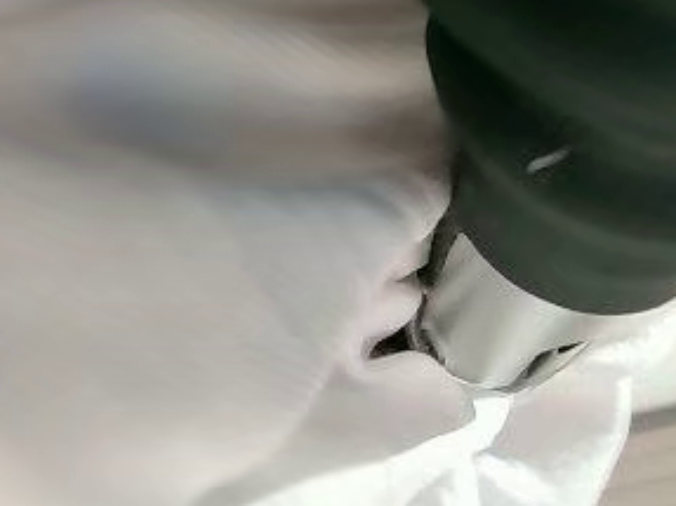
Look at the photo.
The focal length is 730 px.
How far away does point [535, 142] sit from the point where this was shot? About 6.9 cm
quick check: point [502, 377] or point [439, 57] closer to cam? Point [439, 57]
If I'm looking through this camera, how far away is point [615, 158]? About 6.7 cm
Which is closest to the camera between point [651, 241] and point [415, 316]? Point [651, 241]
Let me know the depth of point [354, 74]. About 7.8 cm
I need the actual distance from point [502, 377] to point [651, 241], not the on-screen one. About 3.8 cm
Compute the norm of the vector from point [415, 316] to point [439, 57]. About 3.7 cm
